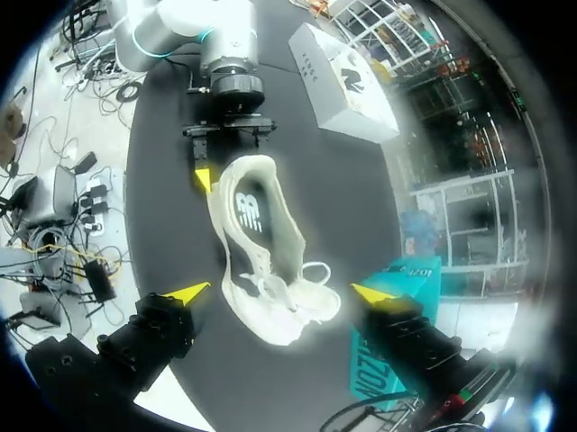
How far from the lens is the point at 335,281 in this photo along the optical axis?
0.39m

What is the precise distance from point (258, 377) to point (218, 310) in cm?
17.3

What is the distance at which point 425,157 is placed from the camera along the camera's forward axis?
3.21 meters

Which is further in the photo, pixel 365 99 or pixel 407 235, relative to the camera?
pixel 407 235

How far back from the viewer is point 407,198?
2.26m

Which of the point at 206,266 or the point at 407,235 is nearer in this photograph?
the point at 206,266

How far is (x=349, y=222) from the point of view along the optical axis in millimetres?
426

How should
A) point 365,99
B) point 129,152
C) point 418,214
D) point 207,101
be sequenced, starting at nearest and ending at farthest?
point 129,152 < point 207,101 < point 365,99 < point 418,214

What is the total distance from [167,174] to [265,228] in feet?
0.57

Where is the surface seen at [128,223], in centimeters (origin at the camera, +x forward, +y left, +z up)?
(20.9, 22.3, -0.8)

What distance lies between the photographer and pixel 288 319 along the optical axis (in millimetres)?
247

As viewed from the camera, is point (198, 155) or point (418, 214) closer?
point (198, 155)

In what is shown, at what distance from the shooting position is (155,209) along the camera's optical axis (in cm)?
23.3

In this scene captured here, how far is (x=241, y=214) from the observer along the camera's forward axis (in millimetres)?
259

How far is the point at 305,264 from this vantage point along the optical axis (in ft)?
1.14

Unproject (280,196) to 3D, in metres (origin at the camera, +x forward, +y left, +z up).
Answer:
(0.238, 0.003, 0.027)

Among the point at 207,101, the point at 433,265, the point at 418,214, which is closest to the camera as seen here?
the point at 207,101

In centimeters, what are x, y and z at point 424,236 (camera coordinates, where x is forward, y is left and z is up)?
(183.8, -171.5, -22.1)

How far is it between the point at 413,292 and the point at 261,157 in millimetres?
354

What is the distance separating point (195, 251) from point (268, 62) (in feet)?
1.56

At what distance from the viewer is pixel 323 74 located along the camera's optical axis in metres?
0.36

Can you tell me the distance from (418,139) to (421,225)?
8.615 feet

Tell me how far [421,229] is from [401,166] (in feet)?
3.33
